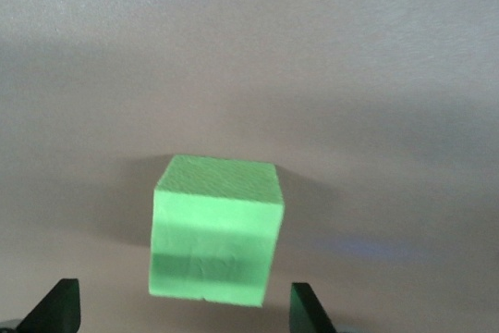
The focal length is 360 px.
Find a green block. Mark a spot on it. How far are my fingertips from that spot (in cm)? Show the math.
Where the fingertips would meet: at (185, 300), depth ≈ 16.4 cm
Green block: at (218, 207), depth ≈ 16.9 cm
Ahead = object depth − fingertip depth = 16.9 − 16.4 = 0.5 cm
Right of the fingertips ≈ 1.5 cm
Down from the fingertips ≈ -4.2 cm
Distance = √(ahead² + right² + down²) = √(0.5² + 1.5² + (-4.2)²) = 4.5 cm
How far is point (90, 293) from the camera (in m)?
0.26
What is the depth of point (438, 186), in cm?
21.7
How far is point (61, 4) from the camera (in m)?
0.20
